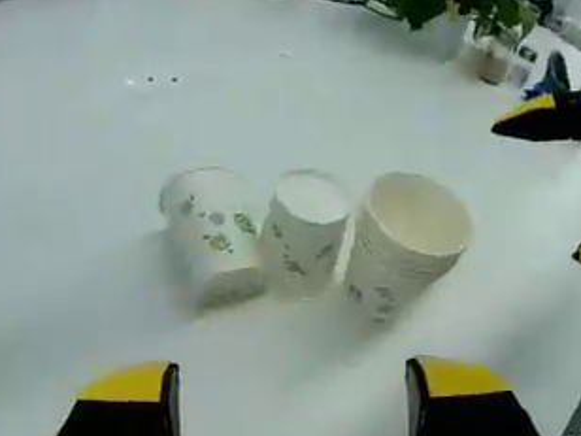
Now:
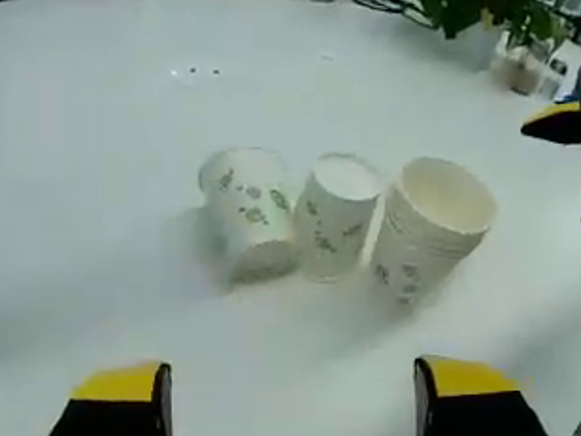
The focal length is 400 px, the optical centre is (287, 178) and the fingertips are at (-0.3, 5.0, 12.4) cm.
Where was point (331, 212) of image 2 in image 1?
[297, 235]
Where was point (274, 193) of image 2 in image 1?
[238, 217]
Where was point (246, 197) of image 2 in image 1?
[209, 224]
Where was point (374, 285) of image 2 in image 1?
[348, 304]
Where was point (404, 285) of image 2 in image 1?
[378, 306]
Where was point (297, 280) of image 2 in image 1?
[267, 302]
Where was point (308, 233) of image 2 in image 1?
[276, 257]
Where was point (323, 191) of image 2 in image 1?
[288, 214]
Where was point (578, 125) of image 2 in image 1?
[552, 121]
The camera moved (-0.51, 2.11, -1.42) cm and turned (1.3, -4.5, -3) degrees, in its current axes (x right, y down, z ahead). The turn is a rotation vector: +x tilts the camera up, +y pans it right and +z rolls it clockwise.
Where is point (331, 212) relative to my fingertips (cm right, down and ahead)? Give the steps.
Same point in image 1: (297, 235)
Lens distortion: small
Corrected for the turn = (297, 235) rotated by (-1.3, 4.5, 3) degrees = (325, 246)
Parallax in y = 246 - 212 = 34 px
Pixels from centre = 246 - 178 = 68 px
Depth = (focal length * move down - pixels from centre * move ahead) / parallax = (400 * 2.11 - 68 * (-1.42)) / 34 = (844 - (-96.56)) / 34 = 940.56 / 34 = 27.7 cm
Right of the camera = (x - centre x) * depth / focal length = (331 - 287) * 27.7 / 400 = 3.0 cm
Down from the camera = (y - centre y) * depth / focal length = (212 - 178) * 27.7 / 400 = 2.4 cm
Offset = (right, down, depth) - fingertips = (3.0, 2.4, 27.7) - (-0.3, 5.0, 12.4) = (3.3, -2.6, 15.3) cm
Between the fingers? no
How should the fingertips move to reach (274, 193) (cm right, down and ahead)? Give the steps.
Same point in image 1: (238, 217)
Lens distortion: small
Corrected for the turn = (238, 217) rotated by (-1.3, 4.5, 3) degrees = (267, 224)
Parallax in y = 224 - 193 = 31 px
Pixels from centre = 224 - 178 = 46 px
Depth = (focal length * move down - pixels from centre * move ahead) / parallax = (400 * 2.11 - 46 * (-1.42)) / 31 = (844 - (-65.32)) / 31 = 909.32 / 31 = 29.3 cm
Right of the camera = (x - centre x) * depth / focal length = (274 - 287) * 29.3 / 400 = -1.0 cm
Down from the camera = (y - centre y) * depth / focal length = (193 - 178) * 29.3 / 400 = 1.1 cm
Offset = (right, down, depth) - fingertips = (-1.0, 1.1, 29.3) - (-0.3, 5.0, 12.4) = (-0.7, -3.9, 16.9) cm
Between the fingers? no
